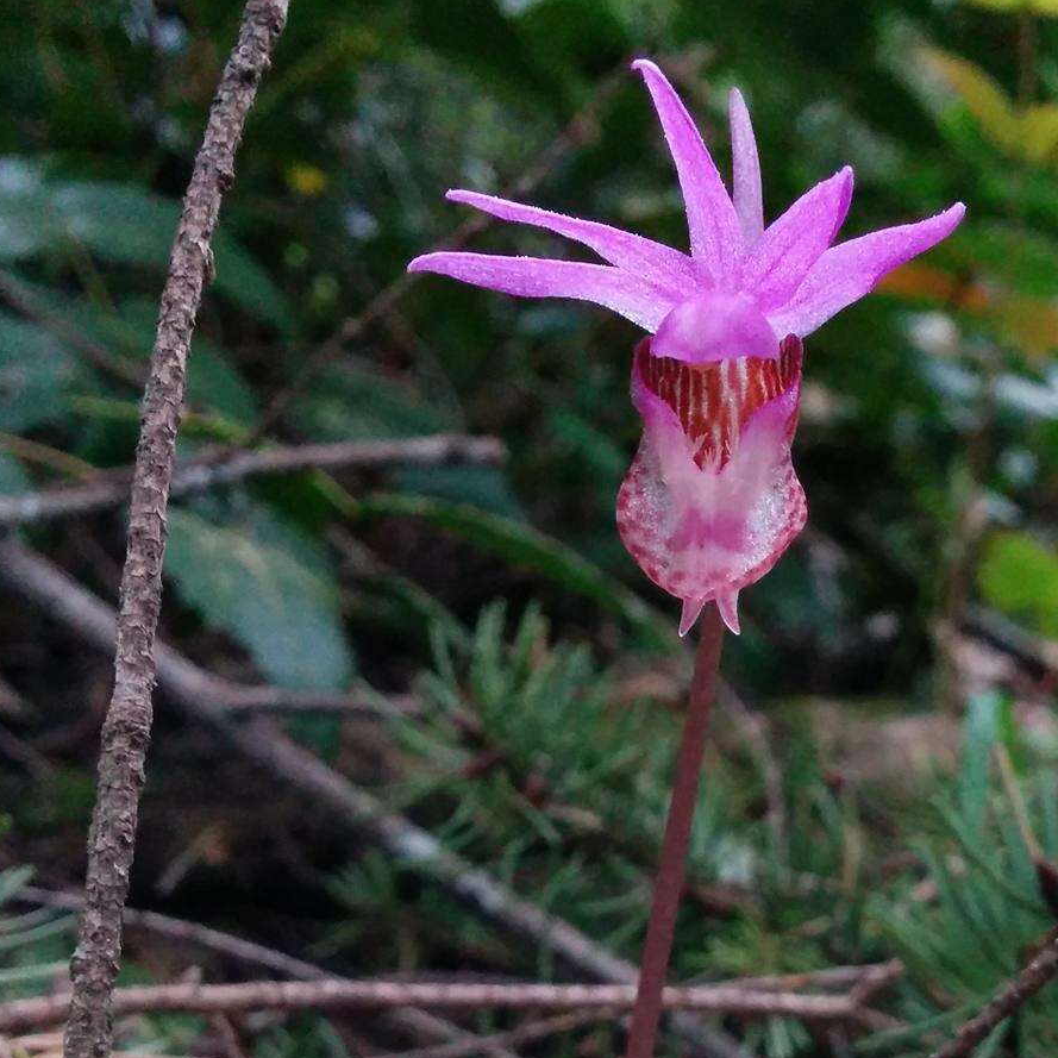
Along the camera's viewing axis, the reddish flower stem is 10.5 centimetres out.
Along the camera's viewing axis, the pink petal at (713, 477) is 9.3 centimetres out.
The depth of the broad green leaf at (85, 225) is 23.7 centimetres.
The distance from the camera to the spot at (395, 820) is 20.4 centimetres.
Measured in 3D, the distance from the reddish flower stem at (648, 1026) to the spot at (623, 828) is 9.2 centimetres.
